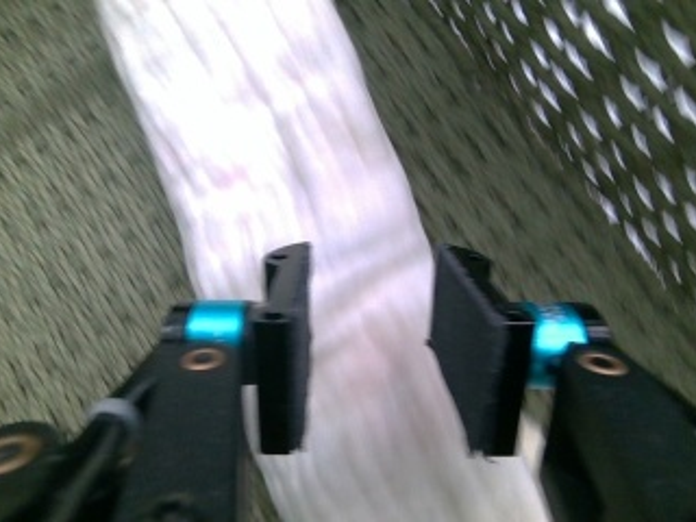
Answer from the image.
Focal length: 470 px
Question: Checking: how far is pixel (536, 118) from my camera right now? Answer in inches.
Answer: ~6.5 in

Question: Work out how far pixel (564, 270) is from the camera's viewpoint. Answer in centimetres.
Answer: ~16.2 cm

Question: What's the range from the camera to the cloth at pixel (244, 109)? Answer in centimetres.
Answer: ~17.1 cm

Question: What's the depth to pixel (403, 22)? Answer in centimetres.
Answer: ~18.3 cm

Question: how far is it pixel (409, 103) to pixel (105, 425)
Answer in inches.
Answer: ~6.0 in

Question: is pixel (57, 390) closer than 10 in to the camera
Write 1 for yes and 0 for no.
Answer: 1

